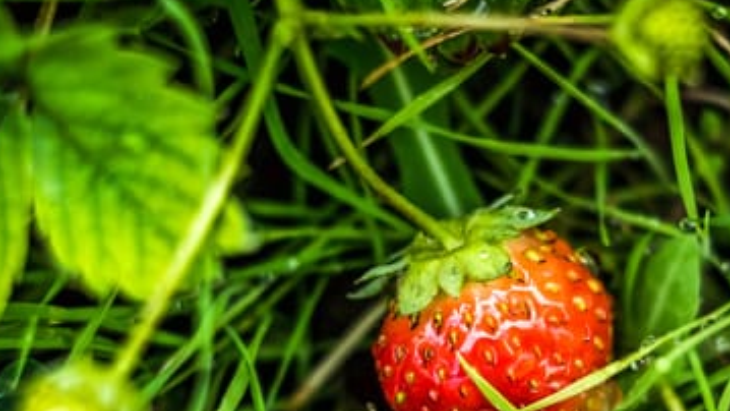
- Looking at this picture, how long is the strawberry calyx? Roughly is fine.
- 2 cm
